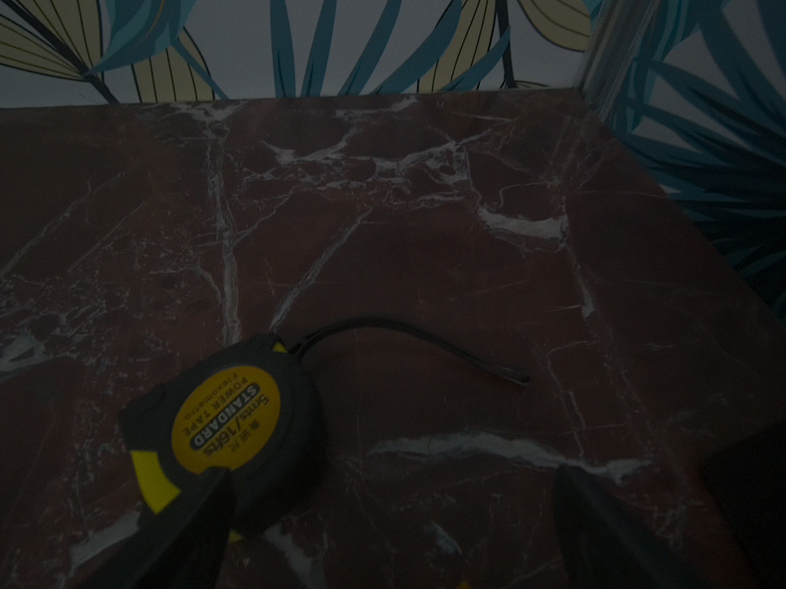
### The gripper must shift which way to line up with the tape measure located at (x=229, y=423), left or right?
Left

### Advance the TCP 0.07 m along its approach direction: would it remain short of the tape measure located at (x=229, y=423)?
No

